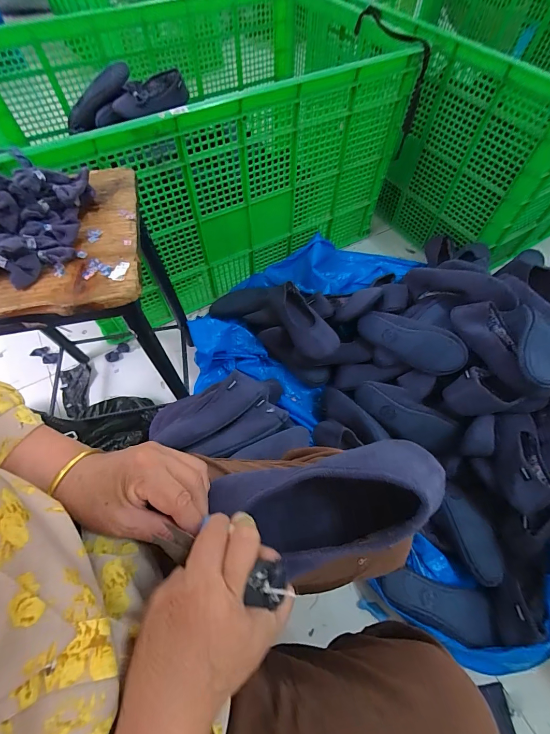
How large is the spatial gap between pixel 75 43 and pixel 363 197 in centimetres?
93.5

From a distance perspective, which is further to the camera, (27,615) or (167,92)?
(167,92)

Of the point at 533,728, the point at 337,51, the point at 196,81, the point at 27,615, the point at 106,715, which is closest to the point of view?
the point at 27,615

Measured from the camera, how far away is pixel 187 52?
1.083 metres

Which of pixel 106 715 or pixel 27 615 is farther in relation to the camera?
pixel 106 715

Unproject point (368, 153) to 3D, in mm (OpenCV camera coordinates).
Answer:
(276, -629, 946)

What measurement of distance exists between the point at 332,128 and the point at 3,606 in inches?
40.23

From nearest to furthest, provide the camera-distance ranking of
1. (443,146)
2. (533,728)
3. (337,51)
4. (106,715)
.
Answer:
(106,715) < (533,728) < (443,146) < (337,51)

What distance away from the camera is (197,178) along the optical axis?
2.431ft

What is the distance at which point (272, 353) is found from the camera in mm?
926

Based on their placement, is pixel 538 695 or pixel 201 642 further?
pixel 538 695

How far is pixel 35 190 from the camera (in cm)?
44.9

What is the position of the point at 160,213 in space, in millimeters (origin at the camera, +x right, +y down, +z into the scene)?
(-272, -366, 764)

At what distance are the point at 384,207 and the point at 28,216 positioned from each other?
1184 millimetres

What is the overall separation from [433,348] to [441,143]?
66.5cm

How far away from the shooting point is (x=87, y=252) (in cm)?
44.9

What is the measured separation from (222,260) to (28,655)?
917 millimetres

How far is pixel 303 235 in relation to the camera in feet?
3.525

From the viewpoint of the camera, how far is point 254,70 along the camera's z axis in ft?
4.275

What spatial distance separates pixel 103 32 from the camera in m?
0.968

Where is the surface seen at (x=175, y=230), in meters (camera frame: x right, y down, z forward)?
(-0.253, -0.346, 0.817)

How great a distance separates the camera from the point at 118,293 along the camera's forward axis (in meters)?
0.413

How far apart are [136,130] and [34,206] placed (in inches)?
10.66
